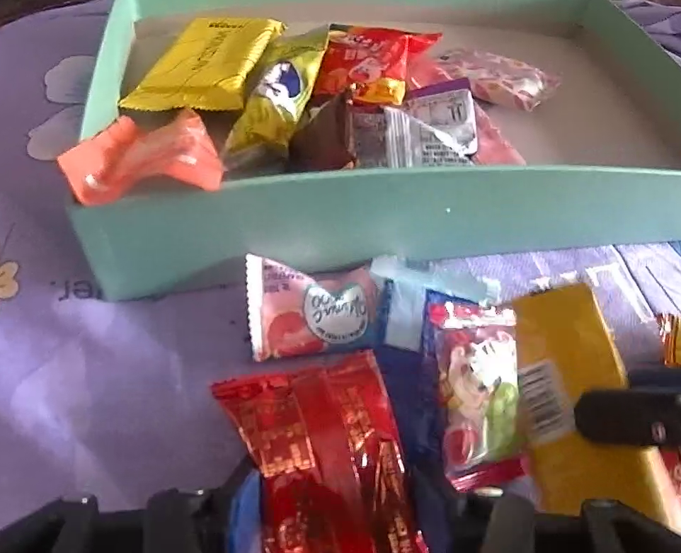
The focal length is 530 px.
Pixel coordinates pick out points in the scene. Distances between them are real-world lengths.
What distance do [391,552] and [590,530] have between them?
2.44 inches

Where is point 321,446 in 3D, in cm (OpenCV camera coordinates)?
(-0.5, 4.7, 14.1)

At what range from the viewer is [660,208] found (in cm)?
24.0

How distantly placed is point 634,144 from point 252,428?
323mm

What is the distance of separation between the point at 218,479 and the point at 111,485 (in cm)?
3.9

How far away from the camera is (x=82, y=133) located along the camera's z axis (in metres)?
0.189

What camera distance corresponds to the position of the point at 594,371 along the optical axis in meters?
0.172

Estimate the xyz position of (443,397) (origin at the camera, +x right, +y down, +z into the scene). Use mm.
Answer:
(35, 40, 170)

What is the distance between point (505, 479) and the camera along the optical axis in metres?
0.170

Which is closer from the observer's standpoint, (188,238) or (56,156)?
(188,238)

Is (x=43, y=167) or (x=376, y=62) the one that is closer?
(x=43, y=167)

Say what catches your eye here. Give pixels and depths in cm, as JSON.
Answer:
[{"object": "teal box", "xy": [402, 220], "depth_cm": 21.0}, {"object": "red packet", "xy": [338, 475], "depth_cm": 13.6}]

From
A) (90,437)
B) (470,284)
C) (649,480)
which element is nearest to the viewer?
(649,480)

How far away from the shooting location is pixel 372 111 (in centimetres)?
24.5

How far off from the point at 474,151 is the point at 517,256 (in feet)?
0.186

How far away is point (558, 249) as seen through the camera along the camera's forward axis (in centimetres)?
25.4

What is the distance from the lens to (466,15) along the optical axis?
383mm

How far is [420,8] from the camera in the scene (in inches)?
14.65
